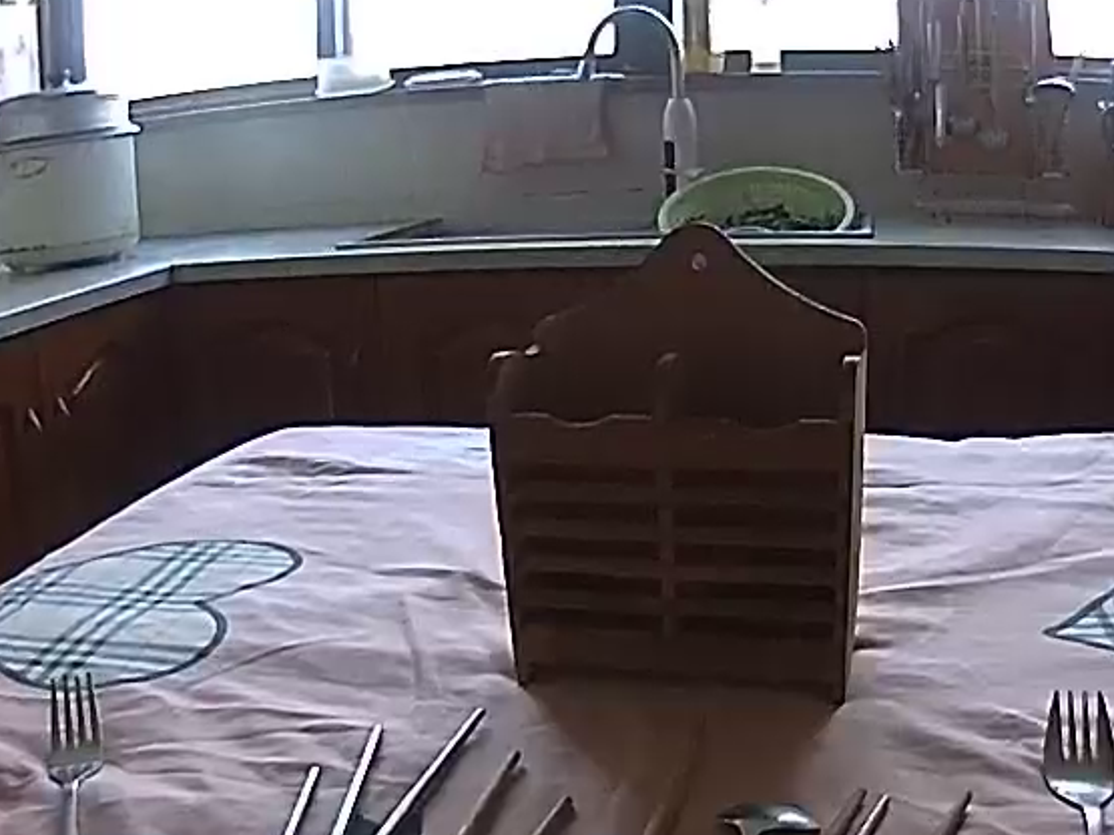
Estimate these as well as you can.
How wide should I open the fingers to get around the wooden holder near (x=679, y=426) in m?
Something like 0.147m.

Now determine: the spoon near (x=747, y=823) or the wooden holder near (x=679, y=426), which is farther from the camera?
That's the wooden holder.

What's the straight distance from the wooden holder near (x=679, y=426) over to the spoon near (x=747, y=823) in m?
0.159m or so.

